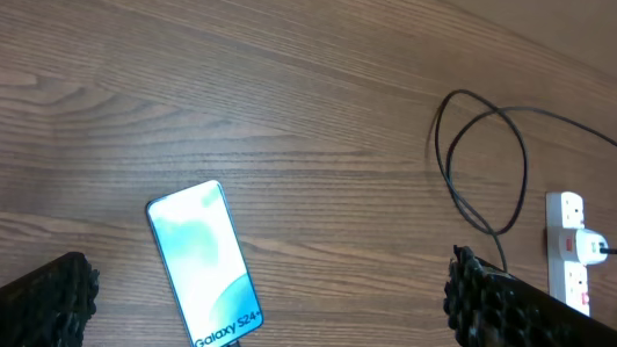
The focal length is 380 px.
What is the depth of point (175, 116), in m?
0.389
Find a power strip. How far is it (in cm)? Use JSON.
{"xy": [568, 272], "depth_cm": 56.9}
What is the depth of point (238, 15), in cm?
43.2
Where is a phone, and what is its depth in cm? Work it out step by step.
Location: (189, 217)
Edges: (169, 279), (241, 255)
Apparent size = √((241 − 169)² + (279 − 255)²) = 76 px
Physical size ≈ 7.2 cm
Depth = focal length × physical size ÷ apparent size = 380 × 7.2 ÷ 76 = 36.0 cm
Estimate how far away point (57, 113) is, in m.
0.346
